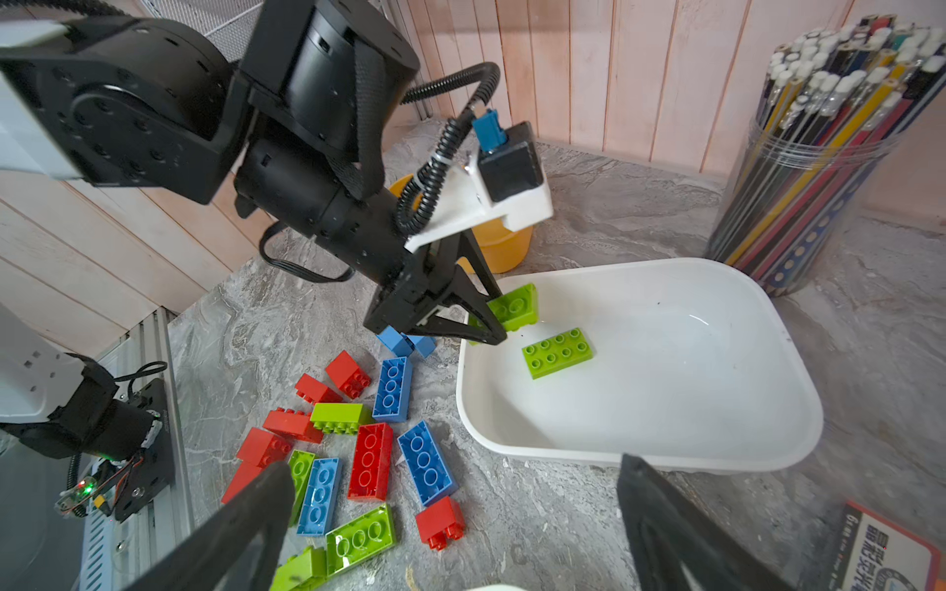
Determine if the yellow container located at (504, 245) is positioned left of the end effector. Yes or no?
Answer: no
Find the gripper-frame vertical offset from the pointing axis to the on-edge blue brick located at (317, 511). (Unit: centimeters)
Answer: It's 24 centimeters down in the gripper's frame.
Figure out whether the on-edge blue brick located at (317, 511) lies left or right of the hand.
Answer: Going by the photo, left.
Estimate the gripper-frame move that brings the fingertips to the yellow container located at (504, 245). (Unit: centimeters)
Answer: You'd move 7 centimeters right, 4 centimeters down and 31 centimeters forward.
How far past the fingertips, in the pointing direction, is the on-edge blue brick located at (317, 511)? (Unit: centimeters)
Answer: About 14 centimeters, forward only.
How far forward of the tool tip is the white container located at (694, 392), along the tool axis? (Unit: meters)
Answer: Around 0.15 meters to go.
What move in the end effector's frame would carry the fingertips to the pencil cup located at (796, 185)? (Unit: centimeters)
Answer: The TCP reaches the pencil cup located at (796, 185) after a tool-frame translation of 26 centimeters right, 4 centimeters up and 18 centimeters forward.
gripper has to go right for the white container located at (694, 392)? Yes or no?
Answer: yes
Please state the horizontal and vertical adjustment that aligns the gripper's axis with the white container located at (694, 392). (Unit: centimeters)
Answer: Aligning the claw with the white container located at (694, 392) in gripper coordinates takes 22 centimeters right and 12 centimeters down.
